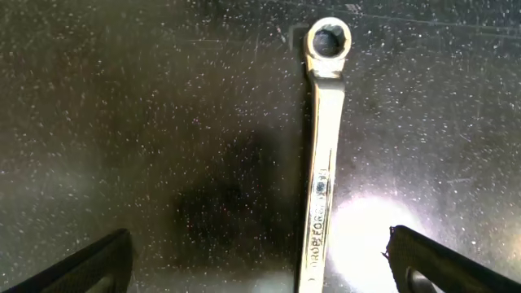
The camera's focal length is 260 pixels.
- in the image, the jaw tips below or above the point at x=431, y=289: above
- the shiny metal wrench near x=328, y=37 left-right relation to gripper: right
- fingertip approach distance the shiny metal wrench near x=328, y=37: 3.1 in
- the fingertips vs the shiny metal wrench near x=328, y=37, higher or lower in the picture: lower
